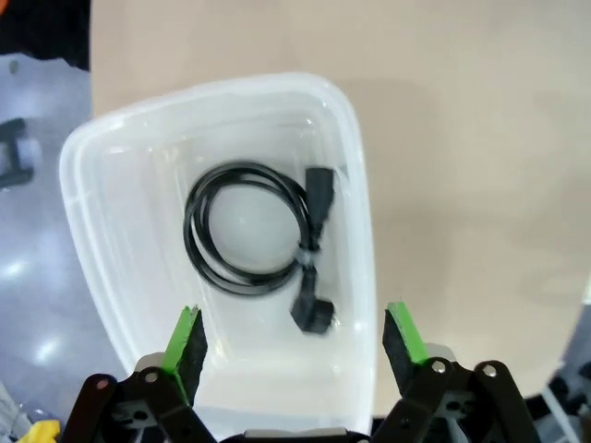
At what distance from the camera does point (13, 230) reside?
4.691ft

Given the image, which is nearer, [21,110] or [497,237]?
[497,237]

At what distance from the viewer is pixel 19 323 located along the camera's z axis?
1670 mm

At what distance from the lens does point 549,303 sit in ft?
1.070

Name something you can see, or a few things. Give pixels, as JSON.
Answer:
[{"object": "clear plastic bin", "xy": [355, 213]}]

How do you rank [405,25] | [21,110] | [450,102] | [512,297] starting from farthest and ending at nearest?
[21,110] → [512,297] → [450,102] → [405,25]

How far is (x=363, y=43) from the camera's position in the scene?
0.838ft

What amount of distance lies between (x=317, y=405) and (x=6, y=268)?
7.210ft

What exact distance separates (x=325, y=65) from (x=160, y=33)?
0.162 meters

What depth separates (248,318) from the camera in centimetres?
35.6

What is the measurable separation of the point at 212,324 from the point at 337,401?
0.162 metres

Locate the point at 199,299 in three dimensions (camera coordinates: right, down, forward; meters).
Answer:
(-0.102, 0.078, 0.346)

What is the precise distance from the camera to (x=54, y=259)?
4.788 ft

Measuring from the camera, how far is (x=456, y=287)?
1.082ft

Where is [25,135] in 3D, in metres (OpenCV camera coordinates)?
(-1.329, -0.456, 1.224)

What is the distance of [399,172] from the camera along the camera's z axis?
0.294 metres

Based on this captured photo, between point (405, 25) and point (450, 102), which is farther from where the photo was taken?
point (450, 102)

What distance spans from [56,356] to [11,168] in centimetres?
125.7
